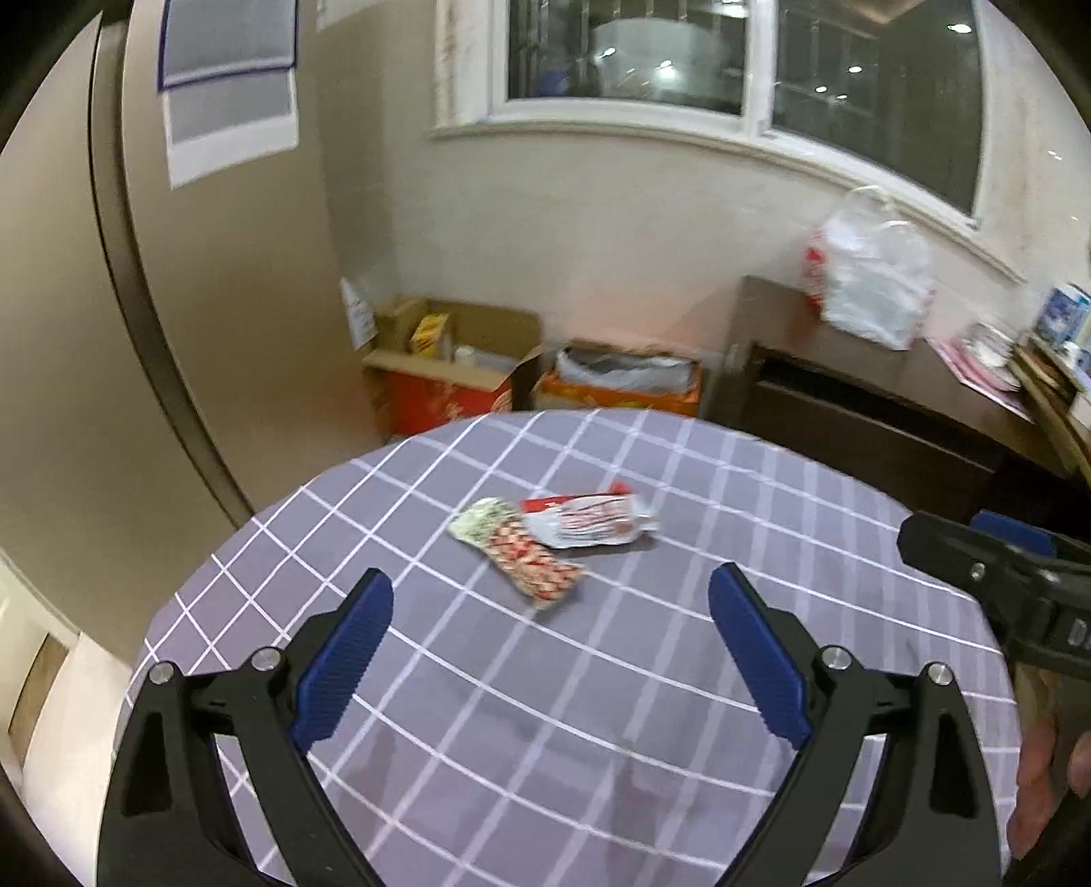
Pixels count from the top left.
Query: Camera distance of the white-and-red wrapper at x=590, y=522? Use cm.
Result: around 22.2 centimeters
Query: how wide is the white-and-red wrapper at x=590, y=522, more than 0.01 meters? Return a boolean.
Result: true
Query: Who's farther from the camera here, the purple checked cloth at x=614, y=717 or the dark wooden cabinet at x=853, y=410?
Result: the dark wooden cabinet
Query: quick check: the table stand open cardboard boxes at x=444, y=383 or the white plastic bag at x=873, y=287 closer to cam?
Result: the white plastic bag
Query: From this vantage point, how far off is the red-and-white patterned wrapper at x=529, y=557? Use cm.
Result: around 20.1 centimeters
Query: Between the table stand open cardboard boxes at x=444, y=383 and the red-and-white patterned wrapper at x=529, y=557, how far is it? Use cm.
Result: around 92.1 centimeters
